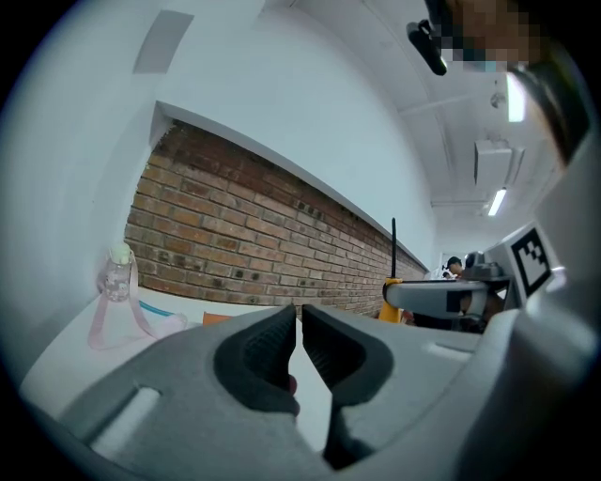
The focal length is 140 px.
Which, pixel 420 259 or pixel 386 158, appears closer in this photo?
pixel 386 158

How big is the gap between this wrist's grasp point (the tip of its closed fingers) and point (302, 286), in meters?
0.740

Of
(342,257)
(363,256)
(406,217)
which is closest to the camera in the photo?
(342,257)

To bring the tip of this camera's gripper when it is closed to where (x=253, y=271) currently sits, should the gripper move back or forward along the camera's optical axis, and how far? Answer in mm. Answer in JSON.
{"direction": "forward", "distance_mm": 530}

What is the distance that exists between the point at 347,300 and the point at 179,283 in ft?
3.740

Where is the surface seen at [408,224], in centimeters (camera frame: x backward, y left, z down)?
(-147.5, -132.6, -15.9)

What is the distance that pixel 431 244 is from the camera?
2.934 m

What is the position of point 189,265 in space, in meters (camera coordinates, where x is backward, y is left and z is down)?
(-0.483, 0.445, 0.110)

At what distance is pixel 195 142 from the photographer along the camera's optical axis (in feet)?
1.447

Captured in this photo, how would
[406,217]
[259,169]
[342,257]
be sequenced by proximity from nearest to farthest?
[259,169] < [342,257] < [406,217]

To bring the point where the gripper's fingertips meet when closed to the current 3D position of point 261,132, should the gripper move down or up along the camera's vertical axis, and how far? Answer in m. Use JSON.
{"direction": "up", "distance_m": 0.443}

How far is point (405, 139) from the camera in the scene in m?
1.380

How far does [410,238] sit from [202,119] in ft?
7.192

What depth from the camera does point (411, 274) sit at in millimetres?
2357

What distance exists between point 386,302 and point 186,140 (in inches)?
30.86

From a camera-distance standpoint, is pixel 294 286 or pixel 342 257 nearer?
pixel 294 286

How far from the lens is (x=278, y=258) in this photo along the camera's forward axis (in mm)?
709

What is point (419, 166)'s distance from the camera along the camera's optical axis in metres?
1.815

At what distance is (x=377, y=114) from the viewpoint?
95.7 cm

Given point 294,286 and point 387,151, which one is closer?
point 294,286

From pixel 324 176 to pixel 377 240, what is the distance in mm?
977

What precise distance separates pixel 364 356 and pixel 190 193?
0.660 meters

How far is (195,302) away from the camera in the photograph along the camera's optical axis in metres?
0.482

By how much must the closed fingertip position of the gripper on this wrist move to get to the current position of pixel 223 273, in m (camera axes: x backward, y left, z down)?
(-0.454, 0.341, 0.102)

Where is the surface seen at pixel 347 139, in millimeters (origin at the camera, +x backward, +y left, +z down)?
(-717, -284, -583)

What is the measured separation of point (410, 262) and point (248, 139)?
2940 millimetres

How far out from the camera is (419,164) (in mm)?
1818
